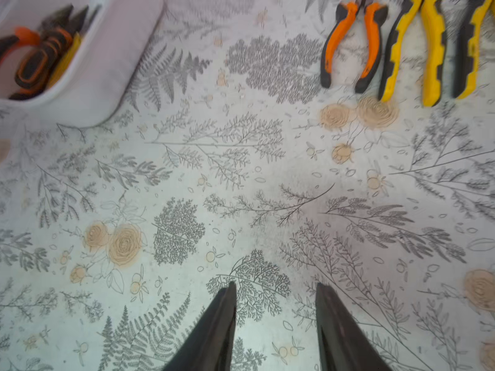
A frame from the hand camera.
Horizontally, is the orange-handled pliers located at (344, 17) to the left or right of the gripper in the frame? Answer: Right.
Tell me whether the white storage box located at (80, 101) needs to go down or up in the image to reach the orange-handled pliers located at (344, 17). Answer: Up.
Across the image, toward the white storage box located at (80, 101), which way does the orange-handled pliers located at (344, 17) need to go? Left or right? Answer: Left.
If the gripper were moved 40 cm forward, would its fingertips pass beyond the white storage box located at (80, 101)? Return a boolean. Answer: True
